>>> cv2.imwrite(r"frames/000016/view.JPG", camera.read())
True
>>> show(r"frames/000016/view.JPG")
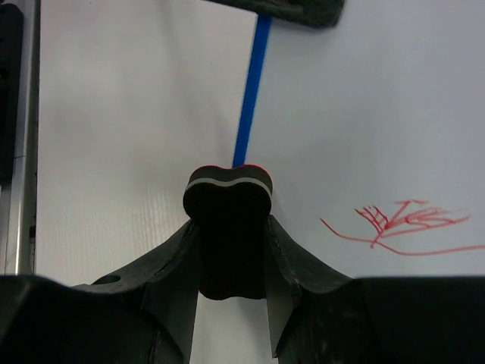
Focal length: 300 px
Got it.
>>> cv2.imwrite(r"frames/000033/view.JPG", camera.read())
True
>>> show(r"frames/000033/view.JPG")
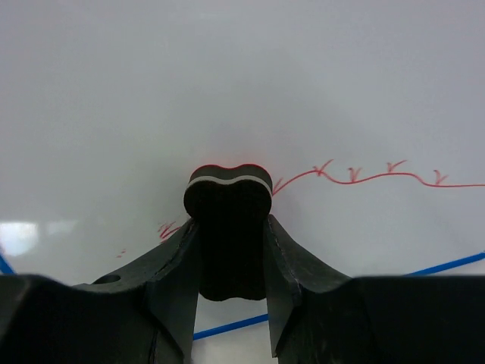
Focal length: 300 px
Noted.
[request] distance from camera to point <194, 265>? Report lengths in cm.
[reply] Around 12.3 cm
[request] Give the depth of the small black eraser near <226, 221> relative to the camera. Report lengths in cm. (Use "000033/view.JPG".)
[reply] Around 13.5 cm
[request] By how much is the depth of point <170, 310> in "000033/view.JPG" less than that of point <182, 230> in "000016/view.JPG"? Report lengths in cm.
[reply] 4.1 cm
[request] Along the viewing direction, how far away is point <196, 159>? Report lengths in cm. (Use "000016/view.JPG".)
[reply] Around 23.9 cm
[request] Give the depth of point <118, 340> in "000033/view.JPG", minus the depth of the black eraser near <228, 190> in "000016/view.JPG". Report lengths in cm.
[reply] -7.4 cm
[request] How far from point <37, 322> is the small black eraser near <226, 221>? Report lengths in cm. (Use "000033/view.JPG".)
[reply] Around 10.1 cm
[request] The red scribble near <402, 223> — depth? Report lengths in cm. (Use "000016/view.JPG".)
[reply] Around 21.9 cm
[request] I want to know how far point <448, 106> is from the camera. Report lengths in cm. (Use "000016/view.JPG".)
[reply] Around 25.3 cm
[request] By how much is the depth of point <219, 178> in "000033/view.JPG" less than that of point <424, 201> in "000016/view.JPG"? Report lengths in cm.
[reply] 9.2 cm
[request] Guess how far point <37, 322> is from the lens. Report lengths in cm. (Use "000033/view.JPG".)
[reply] Around 3.5 cm
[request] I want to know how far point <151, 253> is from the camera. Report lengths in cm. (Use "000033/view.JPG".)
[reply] Around 9.8 cm
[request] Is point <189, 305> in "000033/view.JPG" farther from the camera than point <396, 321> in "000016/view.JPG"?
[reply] Yes
